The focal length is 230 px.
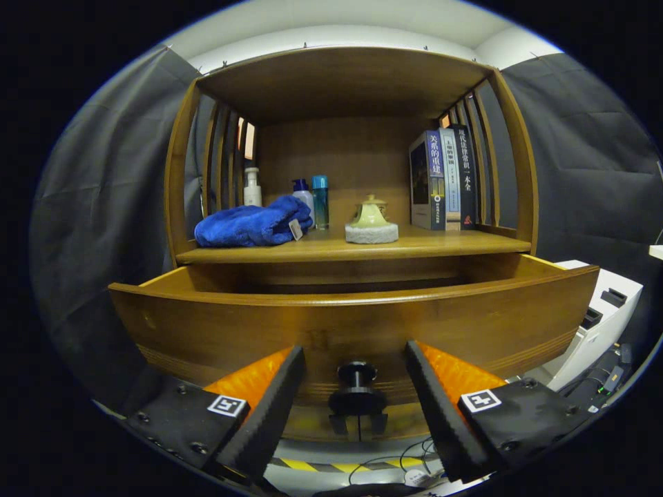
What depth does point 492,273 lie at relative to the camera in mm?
308

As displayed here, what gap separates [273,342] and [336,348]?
4.6 cm

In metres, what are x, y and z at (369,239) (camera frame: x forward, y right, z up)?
(0.299, 0.050, 0.013)

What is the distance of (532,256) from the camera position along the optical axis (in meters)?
0.23

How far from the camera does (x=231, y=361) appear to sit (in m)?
0.15

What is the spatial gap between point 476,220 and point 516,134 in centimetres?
23.7

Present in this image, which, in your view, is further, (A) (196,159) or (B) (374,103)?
(A) (196,159)

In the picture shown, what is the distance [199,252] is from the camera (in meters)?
0.32

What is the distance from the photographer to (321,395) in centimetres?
15.1

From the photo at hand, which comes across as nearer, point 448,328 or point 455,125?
point 448,328

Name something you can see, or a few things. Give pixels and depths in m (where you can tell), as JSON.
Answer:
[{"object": "drawer", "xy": [356, 324], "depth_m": 0.139}, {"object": "small lidded pot", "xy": [371, 219], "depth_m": 0.307}, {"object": "wooden cabinet", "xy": [349, 172], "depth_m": 0.610}, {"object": "white box", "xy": [601, 329]}, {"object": "blue towel", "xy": [251, 224], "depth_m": 0.316}]

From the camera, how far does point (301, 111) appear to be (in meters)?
0.53

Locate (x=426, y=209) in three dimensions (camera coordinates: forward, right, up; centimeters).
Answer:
(44.9, 20.1, 9.9)

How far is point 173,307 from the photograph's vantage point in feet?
0.50

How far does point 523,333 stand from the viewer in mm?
131

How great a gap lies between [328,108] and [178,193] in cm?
46.3

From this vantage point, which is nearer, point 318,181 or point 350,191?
point 318,181

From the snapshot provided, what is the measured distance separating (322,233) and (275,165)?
33.4cm
